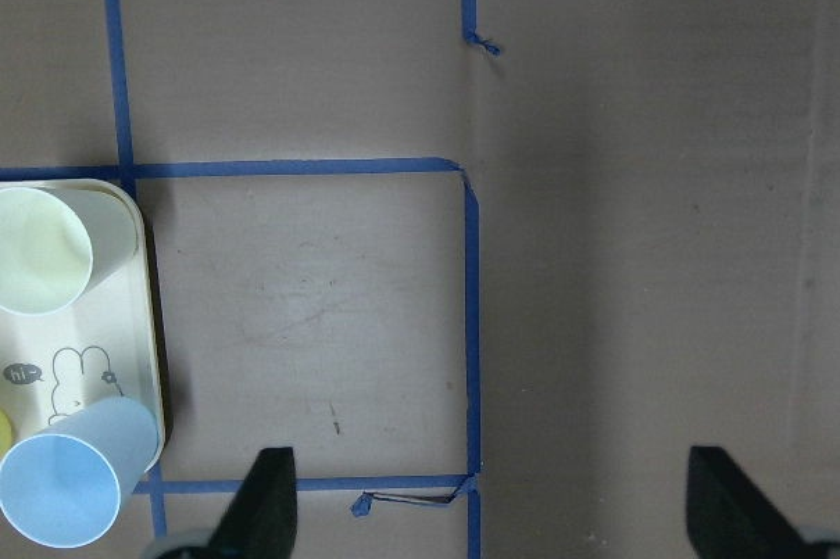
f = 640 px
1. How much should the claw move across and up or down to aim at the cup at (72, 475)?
Left 27.8 cm, then down 14.8 cm.
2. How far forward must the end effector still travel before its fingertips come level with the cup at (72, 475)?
Approx. 27.4 cm.
